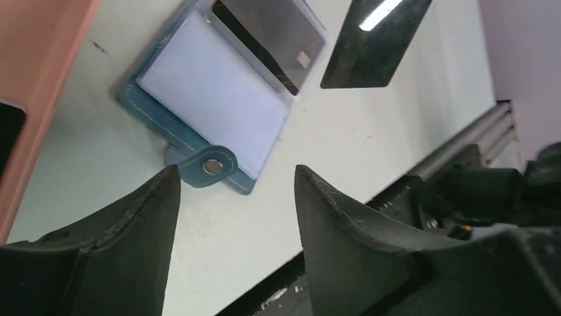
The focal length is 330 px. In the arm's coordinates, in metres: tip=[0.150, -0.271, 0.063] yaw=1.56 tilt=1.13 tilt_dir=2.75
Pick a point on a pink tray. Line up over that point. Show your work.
Pink tray: at (8, 1)
Spot straight below the gripper: (214, 173)
Error right in the picture ~ -0.088 m
Error up in the picture ~ 0.075 m
Picture right, in the arm's axes = (cos(yaw), sin(yaw)) = (cos(1.56), sin(1.56)) = (0.011, 1.000)
Picture up, in the arm's axes = (-sin(yaw), cos(yaw)) = (-1.000, 0.011)
Move = error right * picture right + error up * picture up = -0.088 * (0.011, 1.000) + 0.075 * (-1.000, 0.011) = (-0.076, -0.087) m
Target = tip + move = (0.150, -0.271) + (-0.076, -0.087) = (0.074, -0.358) m
Length of the move = sqrt((-0.076)**2 + (-0.087)**2) = 0.116 m
Lined up to begin with (within 0.02 m)? 0.116 >= 0.02, so no
